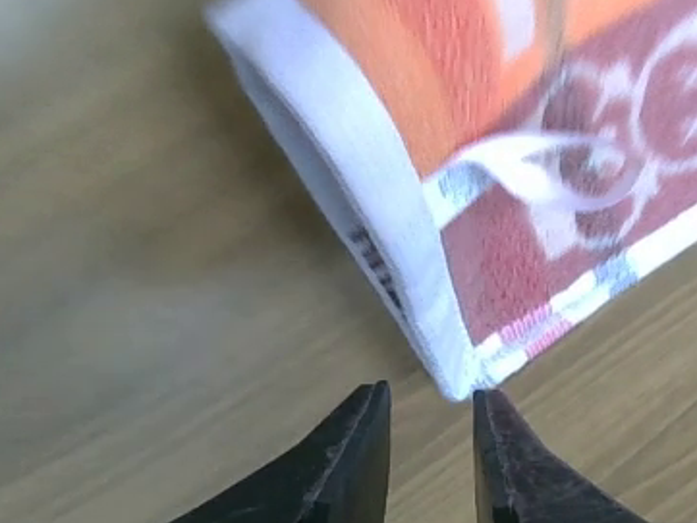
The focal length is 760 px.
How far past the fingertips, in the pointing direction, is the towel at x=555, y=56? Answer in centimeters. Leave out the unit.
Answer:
7.2
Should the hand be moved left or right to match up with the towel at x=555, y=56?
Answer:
right
